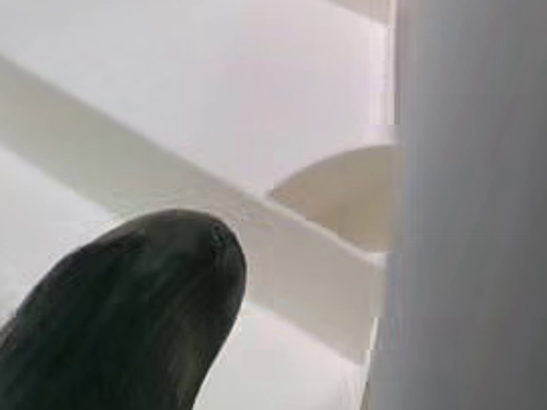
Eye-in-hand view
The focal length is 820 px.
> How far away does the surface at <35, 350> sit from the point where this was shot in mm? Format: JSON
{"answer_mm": 74}
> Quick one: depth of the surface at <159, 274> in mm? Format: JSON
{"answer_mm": 79}
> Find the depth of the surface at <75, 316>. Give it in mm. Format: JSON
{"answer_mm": 76}
